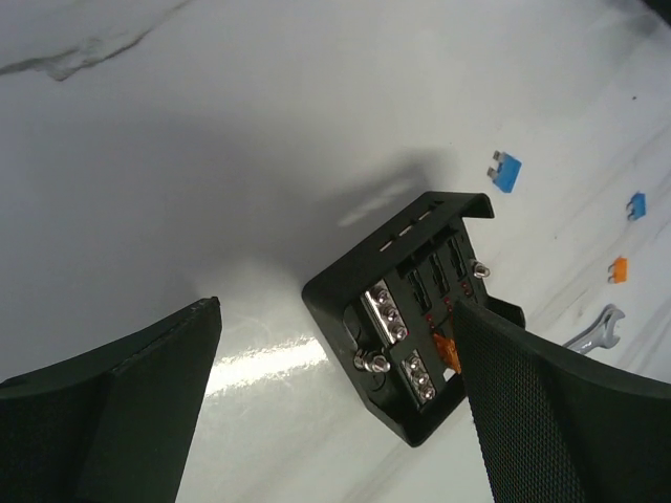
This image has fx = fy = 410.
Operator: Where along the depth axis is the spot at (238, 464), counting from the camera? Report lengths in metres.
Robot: It's 0.18 m away.
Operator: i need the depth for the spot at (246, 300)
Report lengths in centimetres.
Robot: Maybe 16 cm.
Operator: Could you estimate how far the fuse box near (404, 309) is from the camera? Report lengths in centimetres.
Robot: 17 cm, roughly.
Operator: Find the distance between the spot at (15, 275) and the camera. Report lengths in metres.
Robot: It's about 0.12 m away.
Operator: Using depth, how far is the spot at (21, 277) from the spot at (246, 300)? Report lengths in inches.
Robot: Estimated: 3 in.
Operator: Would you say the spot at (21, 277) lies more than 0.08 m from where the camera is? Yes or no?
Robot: yes
